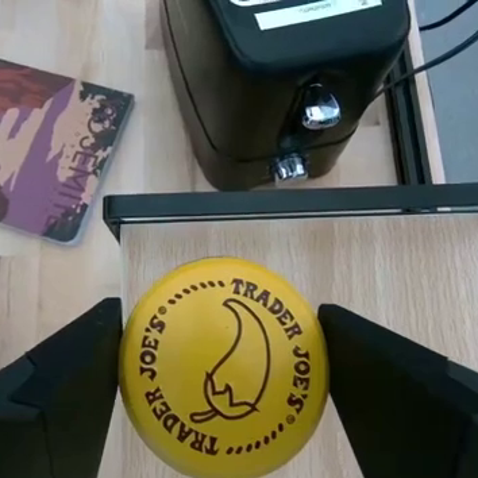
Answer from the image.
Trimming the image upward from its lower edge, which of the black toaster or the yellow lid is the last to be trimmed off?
The black toaster.
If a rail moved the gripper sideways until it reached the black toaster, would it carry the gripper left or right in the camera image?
Right.
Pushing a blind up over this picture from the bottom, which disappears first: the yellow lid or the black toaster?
The yellow lid.
